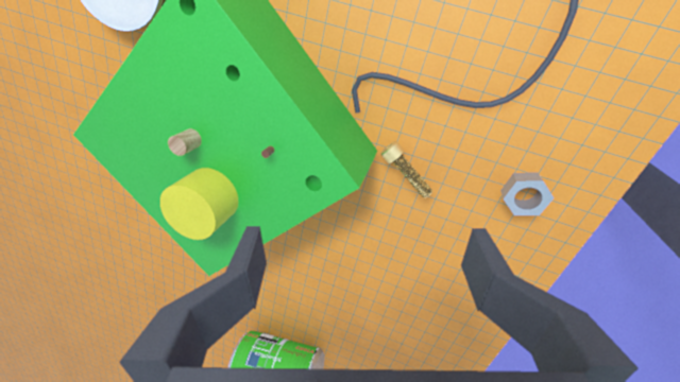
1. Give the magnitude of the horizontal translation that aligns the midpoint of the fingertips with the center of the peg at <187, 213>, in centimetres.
15.5 centimetres
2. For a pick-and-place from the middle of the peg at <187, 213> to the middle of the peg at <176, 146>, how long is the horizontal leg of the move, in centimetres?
4.9 centimetres
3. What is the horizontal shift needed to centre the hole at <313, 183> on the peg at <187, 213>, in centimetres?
9.4 centimetres
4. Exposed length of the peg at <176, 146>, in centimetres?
1.8 centimetres
